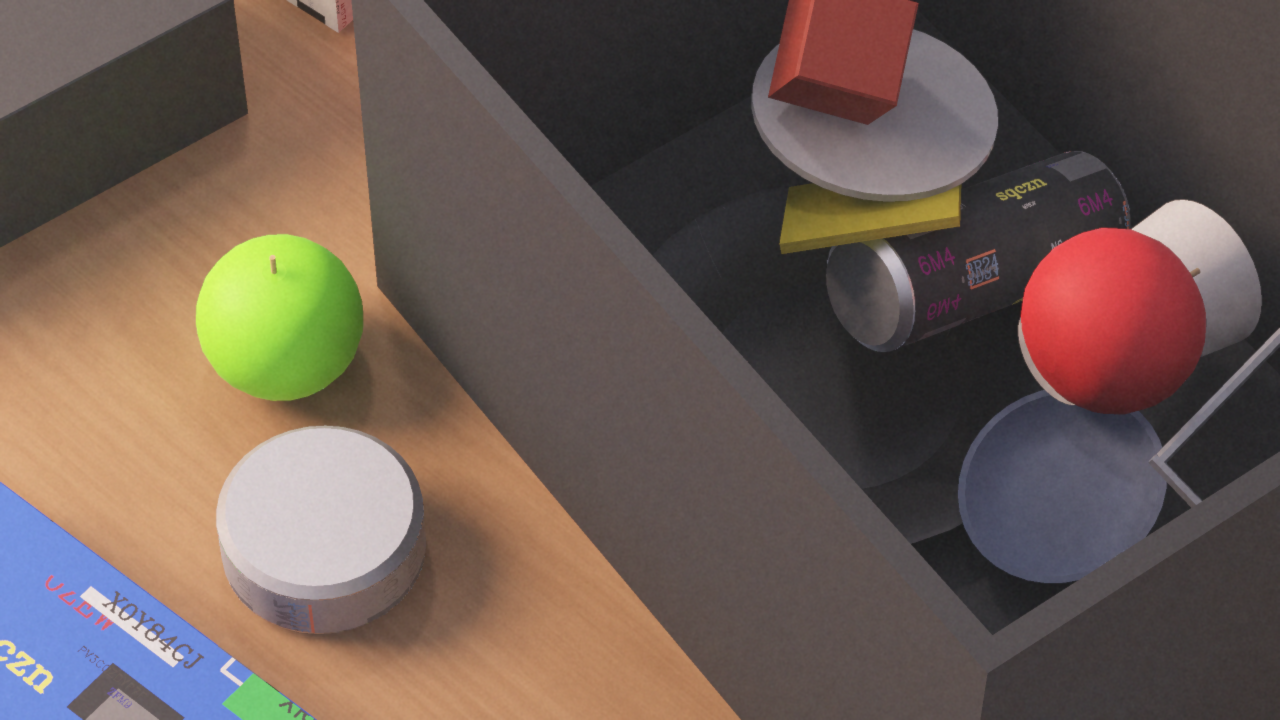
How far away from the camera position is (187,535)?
1.588 m

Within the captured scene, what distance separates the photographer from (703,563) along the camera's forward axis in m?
1.483

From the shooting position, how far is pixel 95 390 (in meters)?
1.630

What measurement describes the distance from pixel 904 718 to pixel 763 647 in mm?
104

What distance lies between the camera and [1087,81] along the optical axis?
64.92 inches

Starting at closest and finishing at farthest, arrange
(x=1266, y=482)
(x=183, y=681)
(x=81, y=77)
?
(x=1266, y=482) → (x=183, y=681) → (x=81, y=77)

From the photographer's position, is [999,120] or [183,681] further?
[999,120]

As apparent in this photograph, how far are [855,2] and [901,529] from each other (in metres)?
0.217

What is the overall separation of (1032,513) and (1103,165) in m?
0.160

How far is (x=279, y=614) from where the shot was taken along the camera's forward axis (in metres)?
1.549

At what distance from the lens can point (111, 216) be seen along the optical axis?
66.32 inches

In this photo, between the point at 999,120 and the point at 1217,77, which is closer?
the point at 1217,77

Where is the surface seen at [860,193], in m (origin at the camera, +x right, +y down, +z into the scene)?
(0.090, -0.068, 1.557)

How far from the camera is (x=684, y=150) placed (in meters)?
1.703

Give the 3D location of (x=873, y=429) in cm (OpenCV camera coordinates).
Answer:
(9.9, 3.0, 161.2)

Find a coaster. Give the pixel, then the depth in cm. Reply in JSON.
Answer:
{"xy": [898, 142], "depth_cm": 157.8}

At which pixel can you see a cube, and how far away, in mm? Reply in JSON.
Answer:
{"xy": [843, 56], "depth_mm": 1539}

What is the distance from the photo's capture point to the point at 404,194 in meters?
1.569

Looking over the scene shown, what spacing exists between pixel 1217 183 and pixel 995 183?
9.4 centimetres
